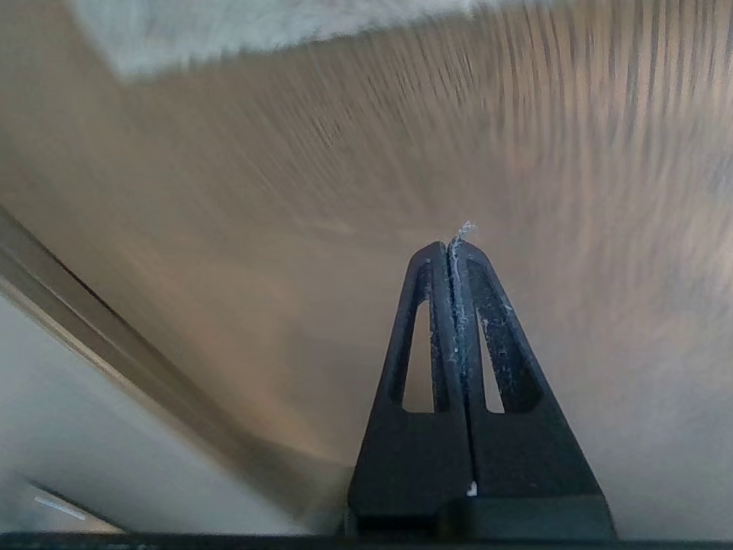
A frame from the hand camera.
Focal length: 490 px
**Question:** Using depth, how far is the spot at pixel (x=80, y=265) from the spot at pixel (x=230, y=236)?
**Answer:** around 346 mm

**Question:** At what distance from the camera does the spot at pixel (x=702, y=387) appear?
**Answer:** around 278 mm

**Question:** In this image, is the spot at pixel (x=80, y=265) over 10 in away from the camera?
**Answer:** yep

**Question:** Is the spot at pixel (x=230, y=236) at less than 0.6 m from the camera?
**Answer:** yep

